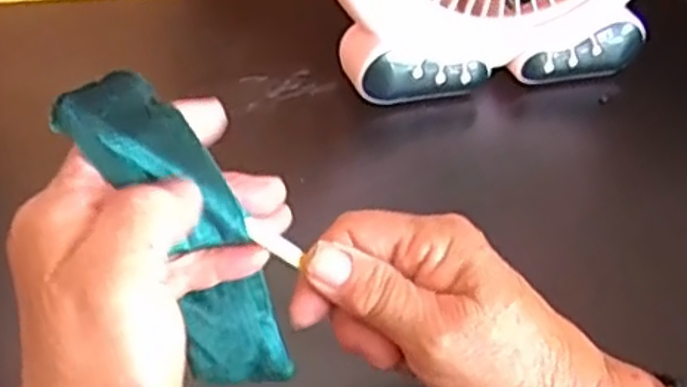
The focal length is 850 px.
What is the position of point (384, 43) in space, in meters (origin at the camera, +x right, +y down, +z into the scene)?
(0.025, -0.090, 0.512)

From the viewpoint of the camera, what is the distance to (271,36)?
0.586m

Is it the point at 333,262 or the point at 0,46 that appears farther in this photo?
the point at 0,46

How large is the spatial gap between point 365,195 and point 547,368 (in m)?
0.251

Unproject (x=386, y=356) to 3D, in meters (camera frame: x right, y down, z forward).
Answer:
(0.017, 0.064, 0.332)

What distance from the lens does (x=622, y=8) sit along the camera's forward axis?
0.554 m

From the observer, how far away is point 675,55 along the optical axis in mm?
594

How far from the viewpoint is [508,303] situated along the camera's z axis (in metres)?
0.316

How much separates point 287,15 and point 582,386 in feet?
1.201

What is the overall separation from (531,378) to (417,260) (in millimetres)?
61

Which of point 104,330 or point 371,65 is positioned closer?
point 104,330

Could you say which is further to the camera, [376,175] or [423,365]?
[376,175]

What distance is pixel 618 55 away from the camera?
0.562 m

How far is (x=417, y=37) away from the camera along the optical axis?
51.4cm

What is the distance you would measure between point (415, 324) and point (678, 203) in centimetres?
31.6

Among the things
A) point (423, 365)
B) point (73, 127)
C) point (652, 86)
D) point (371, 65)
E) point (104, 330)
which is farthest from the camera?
point (652, 86)

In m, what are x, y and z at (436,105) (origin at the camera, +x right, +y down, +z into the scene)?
(0.061, -0.057, 0.555)

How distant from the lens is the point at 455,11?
0.517 meters

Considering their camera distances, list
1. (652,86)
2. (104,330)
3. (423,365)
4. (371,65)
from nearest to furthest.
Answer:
(104,330), (423,365), (371,65), (652,86)

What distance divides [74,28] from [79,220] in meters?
0.361

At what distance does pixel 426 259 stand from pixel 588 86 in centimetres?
30.1

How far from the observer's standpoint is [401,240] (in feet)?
1.083

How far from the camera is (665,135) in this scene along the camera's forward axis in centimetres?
56.5
